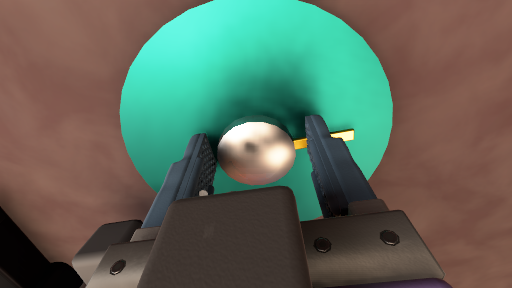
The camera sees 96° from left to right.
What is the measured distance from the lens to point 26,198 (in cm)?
20.5

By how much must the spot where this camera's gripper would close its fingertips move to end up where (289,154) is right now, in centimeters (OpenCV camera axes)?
(2.0, 0.8, -0.8)

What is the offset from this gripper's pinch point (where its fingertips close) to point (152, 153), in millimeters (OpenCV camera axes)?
(-74, 8, 5)

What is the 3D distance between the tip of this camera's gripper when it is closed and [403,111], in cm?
10.1

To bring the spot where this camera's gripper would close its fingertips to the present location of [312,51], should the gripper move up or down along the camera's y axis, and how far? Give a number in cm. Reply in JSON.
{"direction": "up", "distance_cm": 4.9}

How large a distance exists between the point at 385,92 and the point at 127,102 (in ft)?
0.511

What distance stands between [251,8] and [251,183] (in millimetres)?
107

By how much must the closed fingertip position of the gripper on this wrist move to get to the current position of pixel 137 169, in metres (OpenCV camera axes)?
(-0.089, 0.020, 0.013)

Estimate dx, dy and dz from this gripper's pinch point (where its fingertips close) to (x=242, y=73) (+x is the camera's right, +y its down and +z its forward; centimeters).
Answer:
(-0.9, -3.9, -2.6)

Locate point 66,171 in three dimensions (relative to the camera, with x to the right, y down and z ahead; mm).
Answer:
(-153, 22, 188)

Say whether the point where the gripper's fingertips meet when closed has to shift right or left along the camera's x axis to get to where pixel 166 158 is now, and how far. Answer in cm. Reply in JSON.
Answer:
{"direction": "left", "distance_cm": 6.5}

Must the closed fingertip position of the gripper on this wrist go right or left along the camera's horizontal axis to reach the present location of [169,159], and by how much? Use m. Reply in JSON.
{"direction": "left", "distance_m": 0.063}

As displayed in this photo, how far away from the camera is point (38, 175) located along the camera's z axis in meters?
0.190

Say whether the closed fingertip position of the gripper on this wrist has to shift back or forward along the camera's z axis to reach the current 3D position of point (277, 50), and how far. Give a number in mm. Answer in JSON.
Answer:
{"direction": "back", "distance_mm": 33}

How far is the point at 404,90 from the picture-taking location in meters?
0.151

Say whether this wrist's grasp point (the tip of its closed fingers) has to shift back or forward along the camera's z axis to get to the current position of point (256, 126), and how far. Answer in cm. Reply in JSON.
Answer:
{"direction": "back", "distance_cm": 1.8}

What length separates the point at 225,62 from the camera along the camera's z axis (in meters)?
0.129

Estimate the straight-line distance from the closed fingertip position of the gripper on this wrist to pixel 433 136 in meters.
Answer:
0.129

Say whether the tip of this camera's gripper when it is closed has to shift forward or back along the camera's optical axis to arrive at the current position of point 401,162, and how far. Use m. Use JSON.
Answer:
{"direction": "forward", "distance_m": 0.025}

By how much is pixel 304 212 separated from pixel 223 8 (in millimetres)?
161
